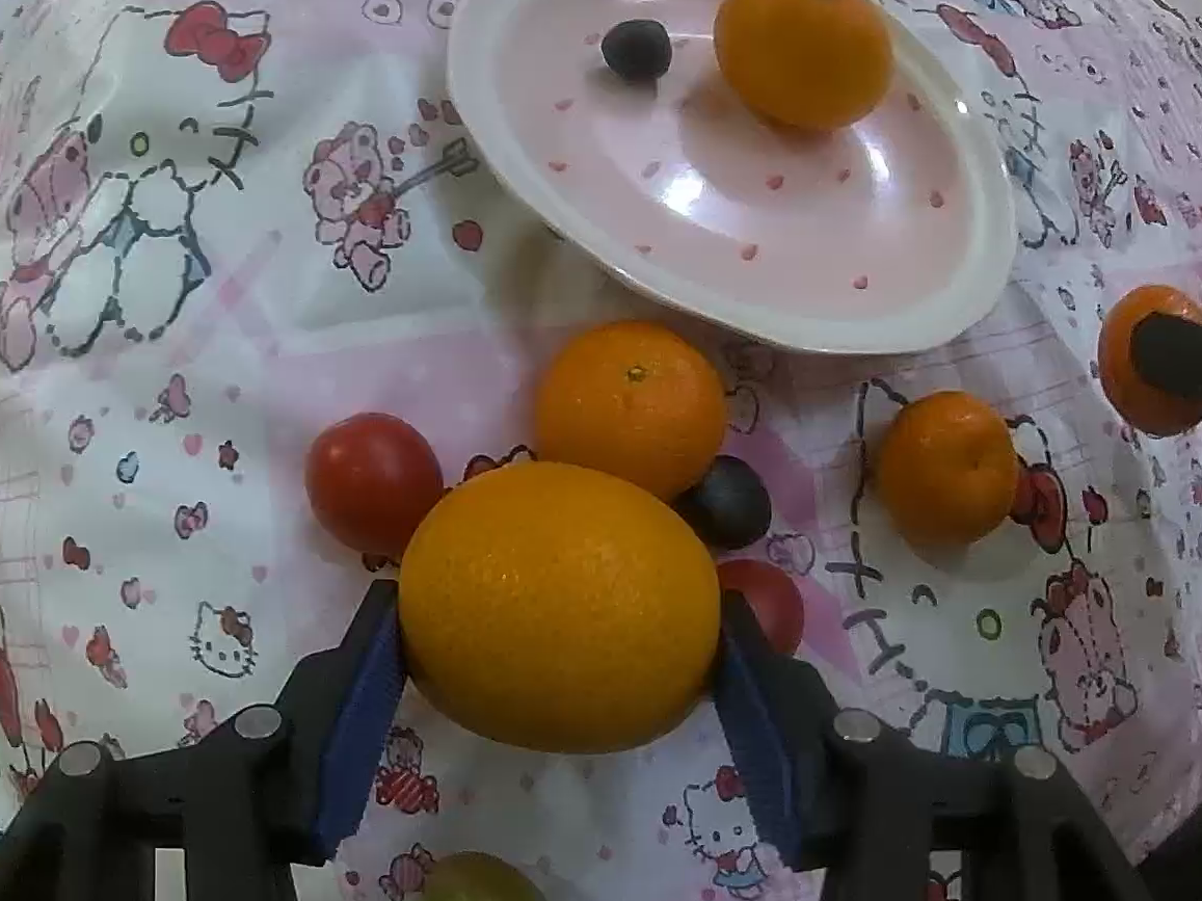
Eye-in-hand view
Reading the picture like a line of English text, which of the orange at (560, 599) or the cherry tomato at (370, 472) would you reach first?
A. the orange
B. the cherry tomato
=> B.
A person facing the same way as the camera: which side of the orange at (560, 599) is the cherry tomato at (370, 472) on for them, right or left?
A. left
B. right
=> A.
